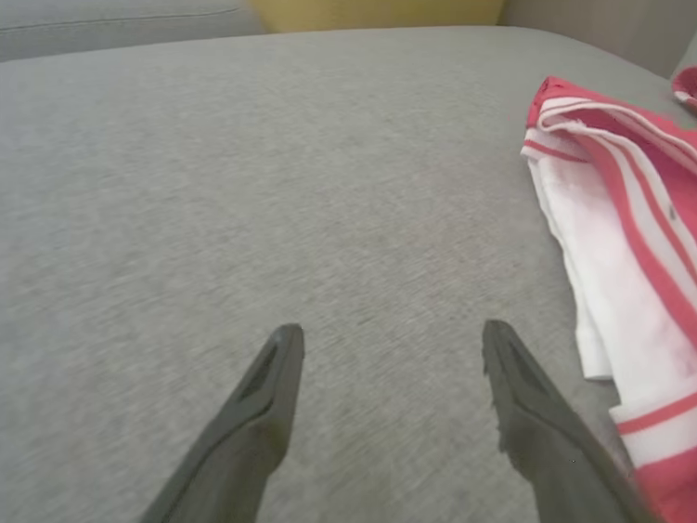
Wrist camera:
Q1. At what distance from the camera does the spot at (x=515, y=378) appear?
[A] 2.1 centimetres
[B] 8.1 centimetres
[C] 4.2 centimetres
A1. [B]

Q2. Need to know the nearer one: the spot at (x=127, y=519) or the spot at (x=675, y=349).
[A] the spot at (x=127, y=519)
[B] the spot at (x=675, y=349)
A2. [A]

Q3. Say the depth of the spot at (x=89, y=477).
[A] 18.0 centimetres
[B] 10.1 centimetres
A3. [B]

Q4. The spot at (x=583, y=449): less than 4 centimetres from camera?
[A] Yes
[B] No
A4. [B]

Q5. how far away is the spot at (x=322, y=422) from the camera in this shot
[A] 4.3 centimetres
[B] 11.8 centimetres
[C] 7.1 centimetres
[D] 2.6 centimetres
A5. [B]

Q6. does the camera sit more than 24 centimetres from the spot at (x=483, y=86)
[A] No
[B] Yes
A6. [B]

